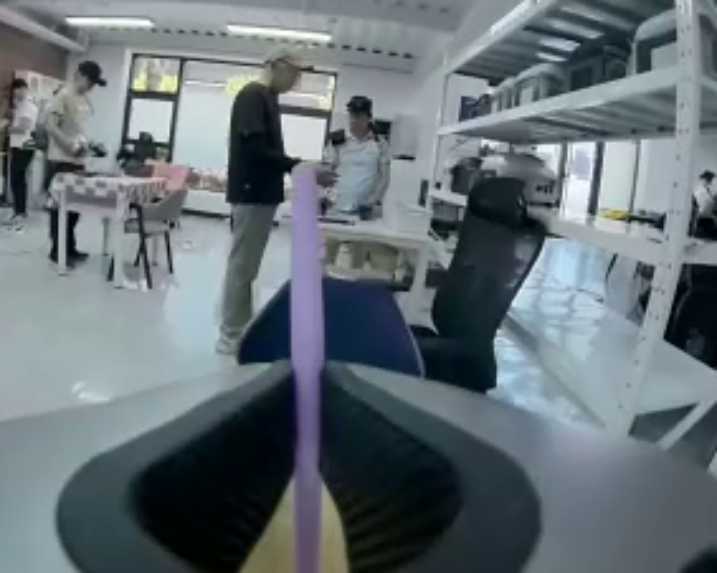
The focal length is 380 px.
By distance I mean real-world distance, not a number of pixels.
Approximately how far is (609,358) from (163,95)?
4849 mm

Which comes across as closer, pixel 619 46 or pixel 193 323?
pixel 619 46

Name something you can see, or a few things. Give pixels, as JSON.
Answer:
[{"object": "straw", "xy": [305, 391]}]

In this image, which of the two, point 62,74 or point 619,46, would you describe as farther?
point 62,74

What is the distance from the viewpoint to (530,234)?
123.7cm

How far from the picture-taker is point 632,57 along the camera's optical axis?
94.2cm

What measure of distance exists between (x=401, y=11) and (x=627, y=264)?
13.860 ft

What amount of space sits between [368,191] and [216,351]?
1.473m

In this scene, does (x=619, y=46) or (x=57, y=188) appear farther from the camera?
(x=57, y=188)

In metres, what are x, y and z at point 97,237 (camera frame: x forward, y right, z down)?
(3.481, -2.735, -0.396)

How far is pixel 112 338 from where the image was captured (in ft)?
6.645

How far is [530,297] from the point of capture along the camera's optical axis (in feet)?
5.915

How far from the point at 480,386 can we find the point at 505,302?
0.299 meters

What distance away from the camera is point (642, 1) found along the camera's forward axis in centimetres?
99.6

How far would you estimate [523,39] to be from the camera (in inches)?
61.76

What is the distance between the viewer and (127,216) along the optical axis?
249.0cm

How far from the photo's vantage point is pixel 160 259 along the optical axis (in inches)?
129.77

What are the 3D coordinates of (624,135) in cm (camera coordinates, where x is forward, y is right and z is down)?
(155.5, 128.3, -63.1)
